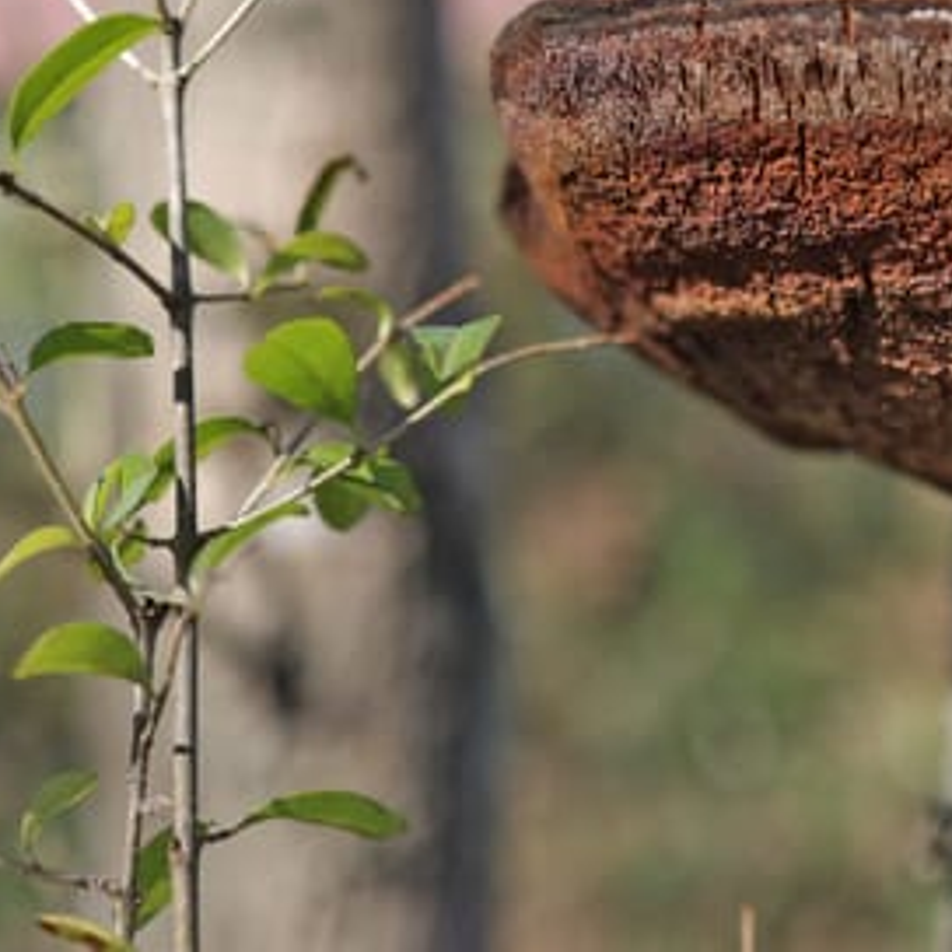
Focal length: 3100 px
### camera to the thin branch located at x=421, y=418 distance pls
Use meters. Just the number.
0.519

### For this image, determine the depth of pixel x=652, y=187. Use meters. Just the number.
0.496

### Work out how far the plant stem located at x=138, y=785 is from the camera's viewpoint. Use meters. Just the number.
0.480

### Depth to the green leaf located at x=330, y=813, please. Use meters. Just the number.
0.499

### please estimate depth for pixel x=684, y=148
Use meters. Just the number.
0.484

### Range to pixel x=554, y=57 (meters)? Just the number.
0.488

### Could you tell me how far apart the green leaf located at x=330, y=813 and the plant stem located at x=138, y=785 really are (meters)? Just the number.
0.034

